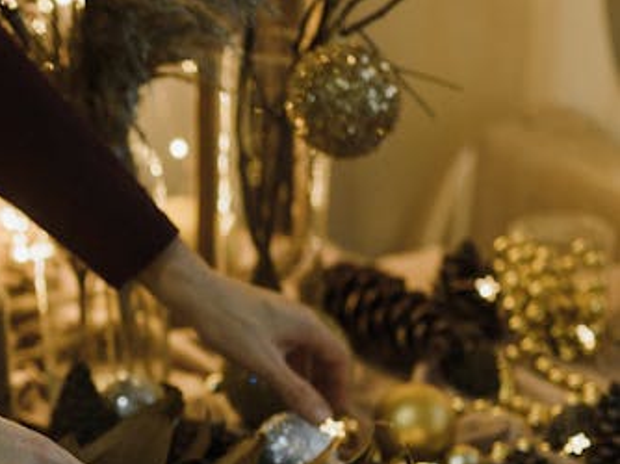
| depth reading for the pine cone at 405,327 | 5.5 ft. |
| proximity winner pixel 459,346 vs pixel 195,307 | Pixel 195,307. |
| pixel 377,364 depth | 5.5 ft. |
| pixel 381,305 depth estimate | 5.5 ft. |
